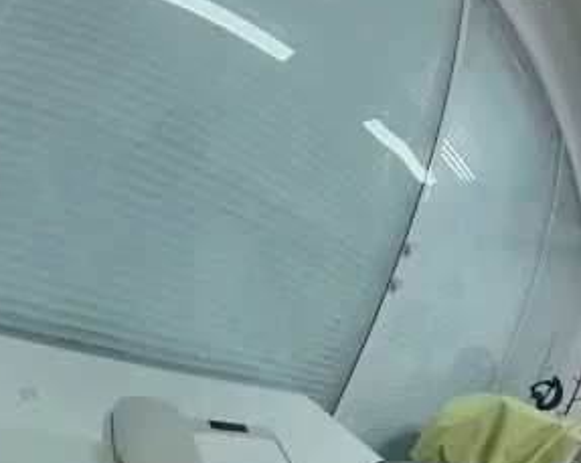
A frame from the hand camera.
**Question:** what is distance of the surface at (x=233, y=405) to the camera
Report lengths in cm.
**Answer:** It's about 41.3cm away.

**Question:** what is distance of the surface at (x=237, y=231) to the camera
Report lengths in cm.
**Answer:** It's about 52.9cm away.

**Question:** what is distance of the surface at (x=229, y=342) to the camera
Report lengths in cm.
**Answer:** It's about 52.2cm away.

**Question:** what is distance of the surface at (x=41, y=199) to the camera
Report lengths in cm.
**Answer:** It's about 36.2cm away.

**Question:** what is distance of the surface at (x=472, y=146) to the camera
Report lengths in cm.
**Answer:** It's about 91.0cm away.

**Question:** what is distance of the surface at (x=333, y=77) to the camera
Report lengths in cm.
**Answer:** It's about 62.8cm away.

